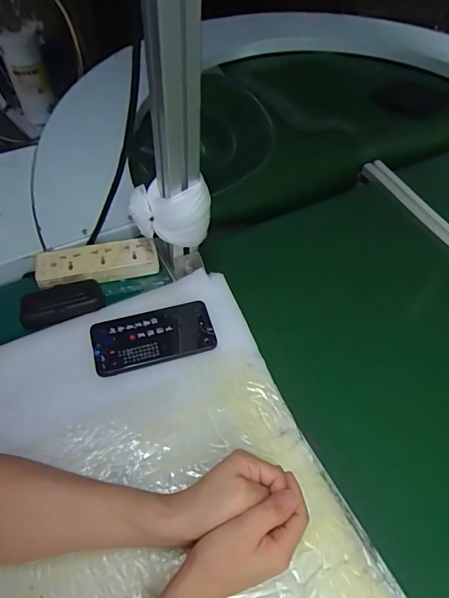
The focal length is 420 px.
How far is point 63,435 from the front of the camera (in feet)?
1.593

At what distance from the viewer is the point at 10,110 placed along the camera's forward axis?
2297mm

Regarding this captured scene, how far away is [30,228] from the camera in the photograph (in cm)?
63.2

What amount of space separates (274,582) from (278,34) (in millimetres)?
1213

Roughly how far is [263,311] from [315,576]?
463 mm

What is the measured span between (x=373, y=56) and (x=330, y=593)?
119.7cm

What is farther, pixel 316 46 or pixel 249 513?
pixel 316 46

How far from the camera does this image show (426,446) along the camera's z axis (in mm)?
735

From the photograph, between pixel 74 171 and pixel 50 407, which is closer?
pixel 50 407

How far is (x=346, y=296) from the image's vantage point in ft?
2.507

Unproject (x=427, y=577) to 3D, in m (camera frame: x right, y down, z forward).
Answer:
(0.320, 0.439, 0.661)

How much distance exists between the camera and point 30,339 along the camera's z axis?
546mm

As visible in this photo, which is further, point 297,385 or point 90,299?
point 297,385

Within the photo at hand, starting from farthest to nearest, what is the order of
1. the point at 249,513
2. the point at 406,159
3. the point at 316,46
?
the point at 316,46 → the point at 406,159 → the point at 249,513

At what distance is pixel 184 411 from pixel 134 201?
26.9cm

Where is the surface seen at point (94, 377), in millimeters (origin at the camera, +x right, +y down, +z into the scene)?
(-161, 98, 521)

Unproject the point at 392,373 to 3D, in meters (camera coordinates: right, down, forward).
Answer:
(0.307, 0.135, 0.763)

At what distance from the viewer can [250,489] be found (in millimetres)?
385

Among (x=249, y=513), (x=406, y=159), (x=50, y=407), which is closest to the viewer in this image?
(x=249, y=513)

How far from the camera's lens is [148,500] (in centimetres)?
38.9

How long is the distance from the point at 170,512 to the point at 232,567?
0.070 m

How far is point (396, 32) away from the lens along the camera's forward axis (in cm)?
116.6

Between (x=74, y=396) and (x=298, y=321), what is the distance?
1.443 feet
